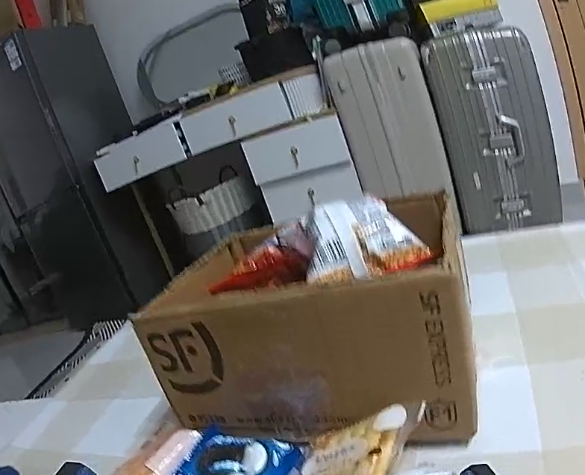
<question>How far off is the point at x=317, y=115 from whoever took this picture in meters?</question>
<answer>1.74</answer>
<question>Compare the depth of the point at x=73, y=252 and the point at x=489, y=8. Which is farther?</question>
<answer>point at x=73, y=252</answer>
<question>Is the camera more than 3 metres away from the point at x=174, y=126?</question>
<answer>No</answer>
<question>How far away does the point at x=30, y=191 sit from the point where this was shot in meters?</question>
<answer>2.35</answer>
